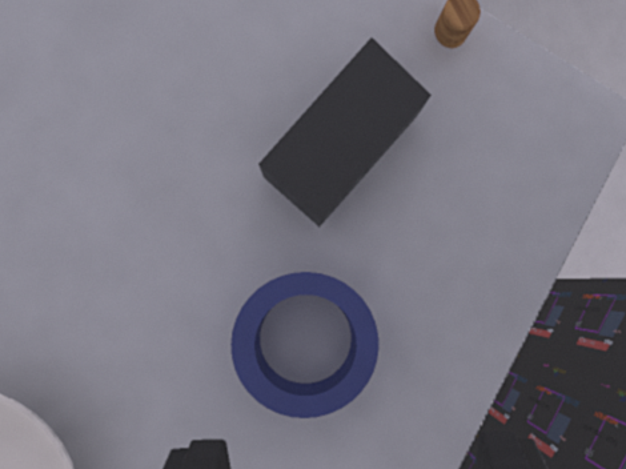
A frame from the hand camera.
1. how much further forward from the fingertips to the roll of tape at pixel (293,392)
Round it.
21 cm
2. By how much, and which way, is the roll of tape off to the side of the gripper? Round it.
Left by 4 cm
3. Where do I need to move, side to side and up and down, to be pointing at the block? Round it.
Left by 0 cm, then up by 5 cm
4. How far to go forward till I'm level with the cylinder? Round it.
34 cm
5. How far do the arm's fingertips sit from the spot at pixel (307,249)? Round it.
29 cm
